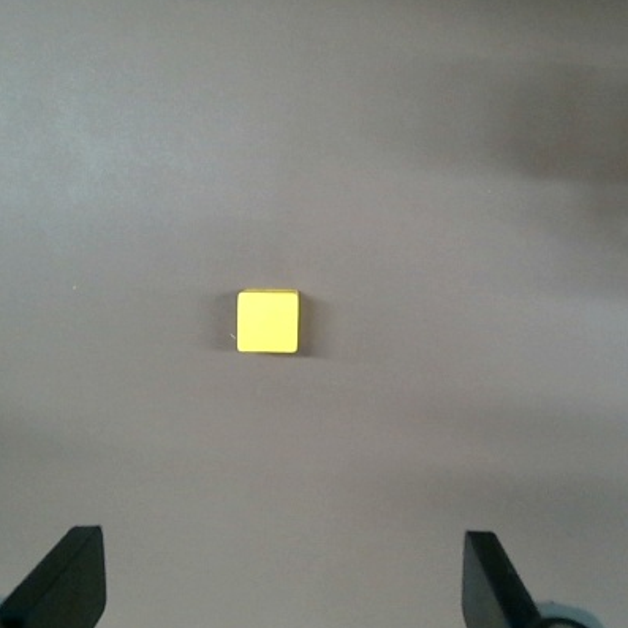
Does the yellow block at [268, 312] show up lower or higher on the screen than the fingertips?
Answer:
Higher.
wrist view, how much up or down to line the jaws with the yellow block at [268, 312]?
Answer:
Up by 3.0 centimeters.
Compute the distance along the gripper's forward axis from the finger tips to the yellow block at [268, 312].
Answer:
34.1 centimeters.
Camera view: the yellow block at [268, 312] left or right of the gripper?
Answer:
Left.
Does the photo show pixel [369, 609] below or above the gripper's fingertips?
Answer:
Below.
